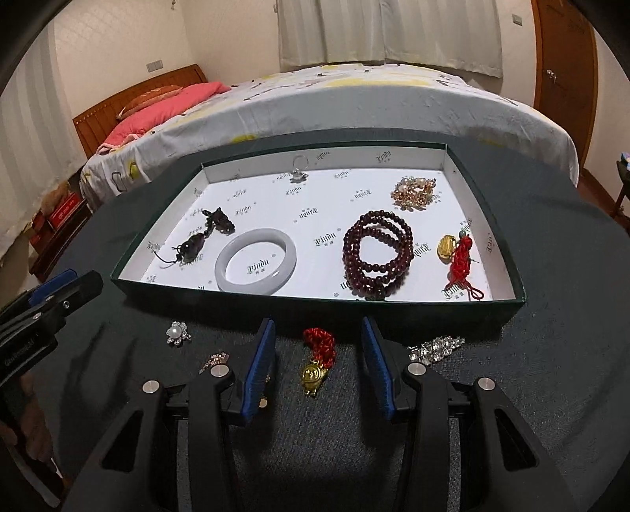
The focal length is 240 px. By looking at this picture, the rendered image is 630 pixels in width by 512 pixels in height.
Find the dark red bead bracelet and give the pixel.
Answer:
[377,252]

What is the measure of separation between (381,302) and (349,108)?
1.509 feet

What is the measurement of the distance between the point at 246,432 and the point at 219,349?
60 mm

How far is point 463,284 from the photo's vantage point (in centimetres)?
14.7

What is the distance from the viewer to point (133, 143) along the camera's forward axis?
68.3cm

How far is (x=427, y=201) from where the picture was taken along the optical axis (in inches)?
8.38

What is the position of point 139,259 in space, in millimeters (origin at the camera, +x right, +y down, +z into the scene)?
(-191, -5, 206)

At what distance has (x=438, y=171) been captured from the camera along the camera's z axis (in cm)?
24.7

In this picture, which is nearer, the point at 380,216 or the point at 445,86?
the point at 380,216

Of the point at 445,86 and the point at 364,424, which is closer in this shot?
the point at 364,424

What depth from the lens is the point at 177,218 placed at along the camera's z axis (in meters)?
0.263

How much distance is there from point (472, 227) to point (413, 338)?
11.7 cm

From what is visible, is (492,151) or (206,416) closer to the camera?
(206,416)

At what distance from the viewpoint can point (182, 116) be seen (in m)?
0.821

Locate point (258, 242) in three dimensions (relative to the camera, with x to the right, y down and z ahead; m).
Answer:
(-0.053, -0.020, 0.211)

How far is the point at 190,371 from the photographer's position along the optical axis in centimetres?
13.9

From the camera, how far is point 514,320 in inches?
4.84

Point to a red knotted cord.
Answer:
(321, 341)

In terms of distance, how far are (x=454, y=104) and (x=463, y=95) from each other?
0.103ft
